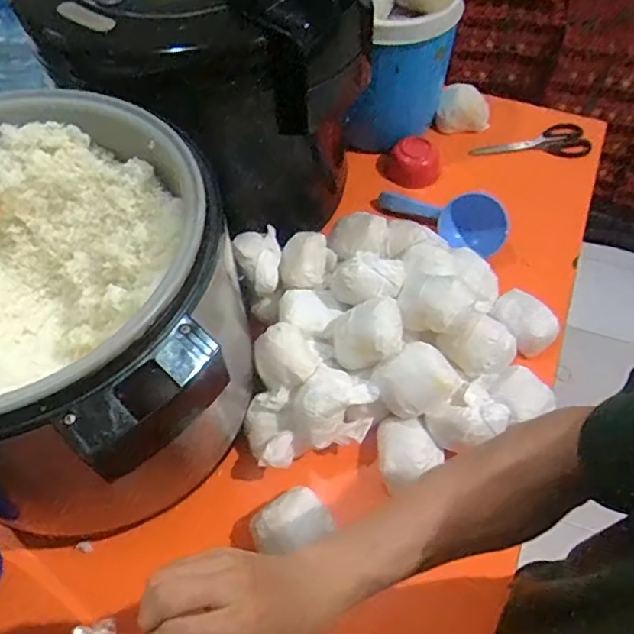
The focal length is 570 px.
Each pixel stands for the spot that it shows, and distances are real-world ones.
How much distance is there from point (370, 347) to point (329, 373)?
6.2 cm

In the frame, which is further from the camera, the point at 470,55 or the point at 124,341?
the point at 470,55

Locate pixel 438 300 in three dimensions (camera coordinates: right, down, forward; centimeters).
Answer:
(14.0, -1.9, 65.2)

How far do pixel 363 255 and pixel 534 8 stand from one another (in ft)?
4.121

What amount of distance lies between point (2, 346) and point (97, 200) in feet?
0.568

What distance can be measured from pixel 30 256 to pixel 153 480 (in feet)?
0.897

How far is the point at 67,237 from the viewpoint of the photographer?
1.906 feet

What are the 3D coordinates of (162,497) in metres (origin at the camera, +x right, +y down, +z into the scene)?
(-0.170, 0.199, 0.623)

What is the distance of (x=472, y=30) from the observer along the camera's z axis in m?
1.602

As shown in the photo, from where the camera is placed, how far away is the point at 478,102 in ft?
3.252

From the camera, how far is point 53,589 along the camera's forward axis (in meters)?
0.613

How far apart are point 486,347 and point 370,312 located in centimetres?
14.6

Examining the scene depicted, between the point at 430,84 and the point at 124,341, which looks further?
the point at 430,84

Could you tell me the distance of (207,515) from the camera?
2.145 ft

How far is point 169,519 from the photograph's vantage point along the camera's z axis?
65.1 centimetres

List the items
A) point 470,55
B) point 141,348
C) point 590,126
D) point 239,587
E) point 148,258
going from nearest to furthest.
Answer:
point 239,587 → point 141,348 → point 148,258 → point 590,126 → point 470,55

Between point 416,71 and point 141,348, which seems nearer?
point 141,348

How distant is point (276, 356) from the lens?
0.656 metres

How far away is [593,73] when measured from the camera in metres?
1.654

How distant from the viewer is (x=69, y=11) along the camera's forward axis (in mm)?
594

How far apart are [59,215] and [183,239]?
203 millimetres

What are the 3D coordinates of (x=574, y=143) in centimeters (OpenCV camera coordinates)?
(44.1, -29.6, 96.7)

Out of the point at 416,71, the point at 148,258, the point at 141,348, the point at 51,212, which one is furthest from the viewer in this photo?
the point at 416,71
